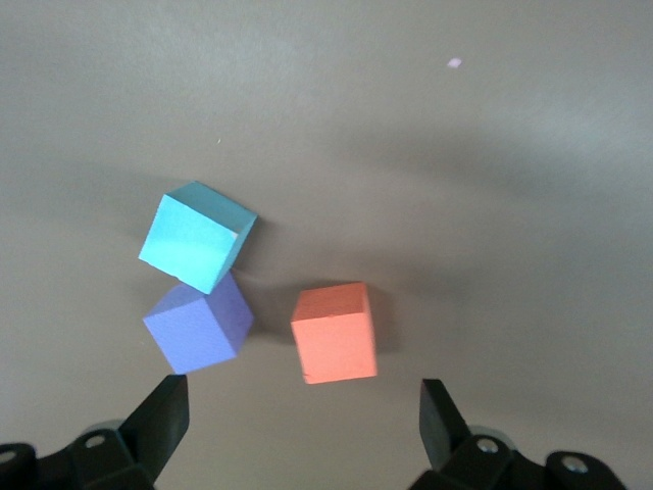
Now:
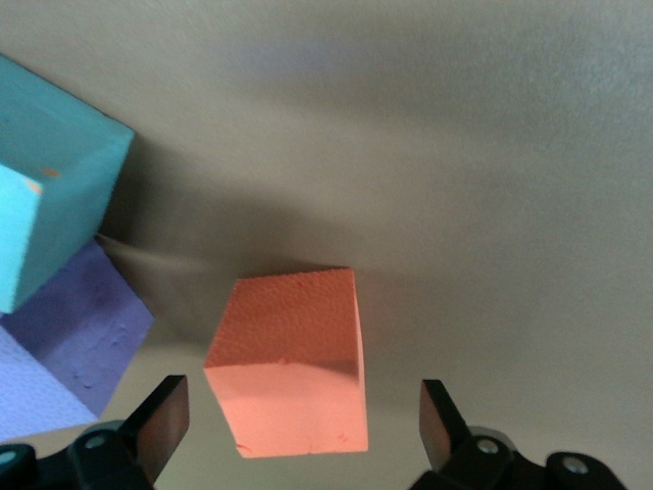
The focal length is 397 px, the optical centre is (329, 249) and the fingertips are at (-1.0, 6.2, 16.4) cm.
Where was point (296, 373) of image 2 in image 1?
[336, 322]
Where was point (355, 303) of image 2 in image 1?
[365, 296]
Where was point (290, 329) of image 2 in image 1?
[332, 305]
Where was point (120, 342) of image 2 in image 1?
[241, 324]
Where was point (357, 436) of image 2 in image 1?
[368, 365]
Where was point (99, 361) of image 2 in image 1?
[234, 329]
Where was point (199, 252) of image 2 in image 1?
[282, 276]
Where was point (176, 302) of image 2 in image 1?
[266, 307]
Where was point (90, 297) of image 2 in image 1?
[229, 298]
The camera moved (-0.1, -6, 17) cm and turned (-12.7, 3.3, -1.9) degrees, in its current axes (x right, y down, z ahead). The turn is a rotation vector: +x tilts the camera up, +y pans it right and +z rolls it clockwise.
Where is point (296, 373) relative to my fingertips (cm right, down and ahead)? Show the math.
Match in image 1: (336, 322)
Lens distortion: small
Without the rotation = (336, 322) rotated by (12.7, -3.3, 1.9) degrees = (312, 233)
Disparity in y = 233 - 373 = -140 px
Pixels from centre = 233 - 249 = -16 px
Depth = (focal length * move down - pixels from centre * move ahead) / disparity = (397 * (-6) - (-16) * 17) / (-140) = (-2382 - (-272)) / (-140) = -2110 / (-140) = 15.1 cm
Right of the camera = (x - centre x) * depth / focal length = (296 - 329) * 15.1 / 397 = -1.3 cm
Down from the camera = (y - centre y) * depth / focal length = (373 - 249) * 15.1 / 397 = 4.7 cm
Offset = (right, down, depth) - fingertips = (-1.3, 4.7, 15.1) - (-1.0, 6.2, 16.4) = (-0.3, -1.5, -1.3) cm
Would closing now pinch that exact spot? maybe
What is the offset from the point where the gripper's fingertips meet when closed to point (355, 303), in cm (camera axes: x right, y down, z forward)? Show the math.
Match in image 1: (365, 296)
Lens distortion: small
Without the rotation = (365, 296) rotated by (12.7, -3.3, 1.9) degrees = (342, 208)
Disparity in y = 208 - 303 = -95 px
Pixels from centre = 208 - 249 = -41 px
Depth = (focal length * move down - pixels from centre * move ahead) / disparity = (397 * (-6) - (-41) * 17) / (-95) = (-2382 - (-697)) / (-95) = -1685 / (-95) = 17.7 cm
Right of the camera = (x - centre x) * depth / focal length = (355 - 329) * 17.7 / 397 = 1.2 cm
Down from the camera = (y - centre y) * depth / focal length = (303 - 249) * 17.7 / 397 = 2.4 cm
Offset = (right, down, depth) - fingertips = (1.2, 2.4, 17.7) - (-1.0, 6.2, 16.4) = (2.2, -3.8, 1.3) cm
Would closing now pinch that exact spot? no
